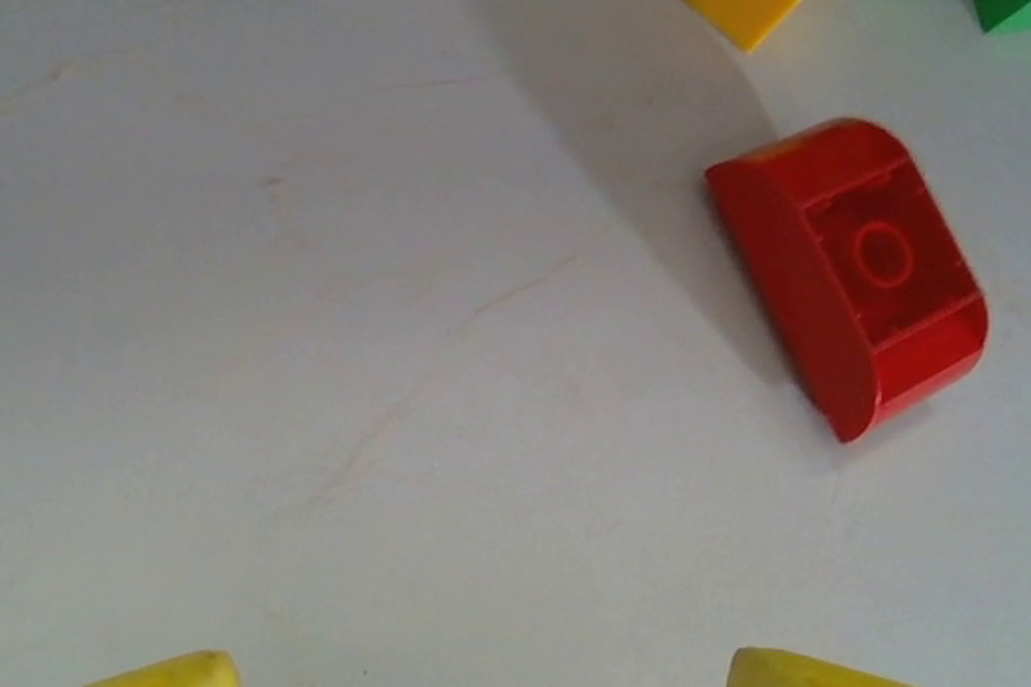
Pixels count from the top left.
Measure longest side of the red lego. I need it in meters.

Around 0.058 m, longest side.

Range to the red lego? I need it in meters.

The camera is 0.147 m from the red lego.

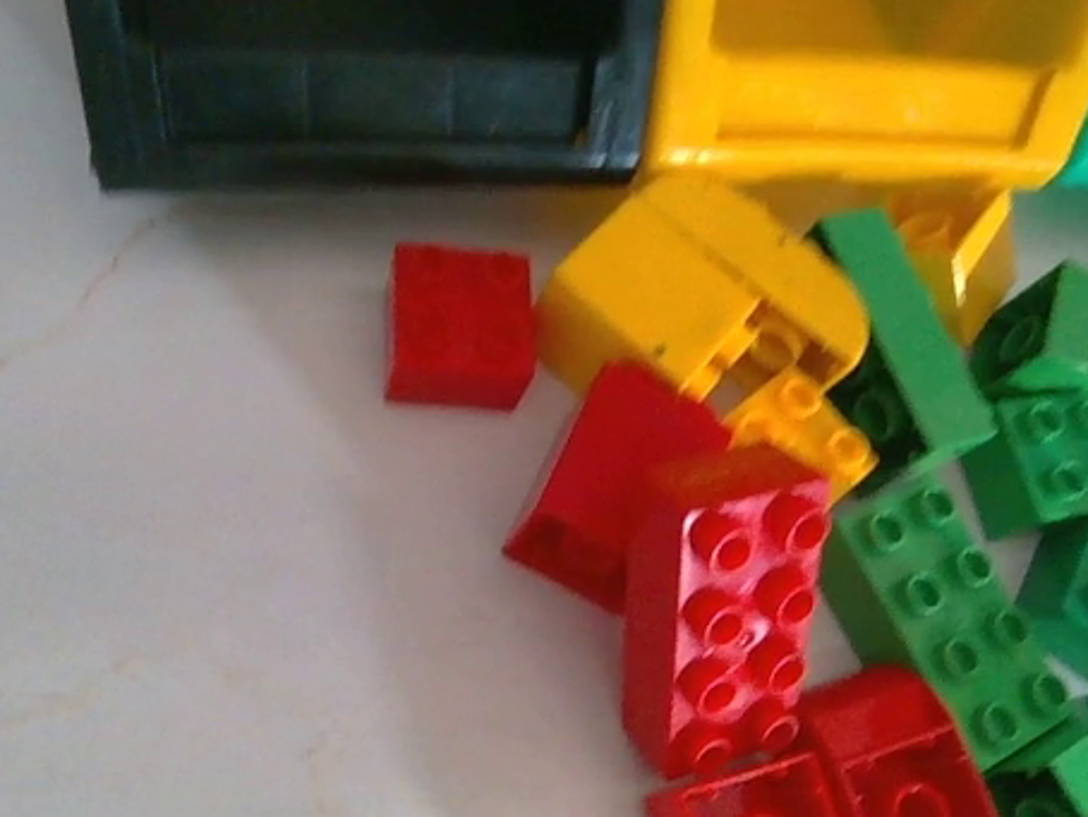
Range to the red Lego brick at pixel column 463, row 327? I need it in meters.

The camera is 0.209 m from the red Lego brick at pixel column 463, row 327.

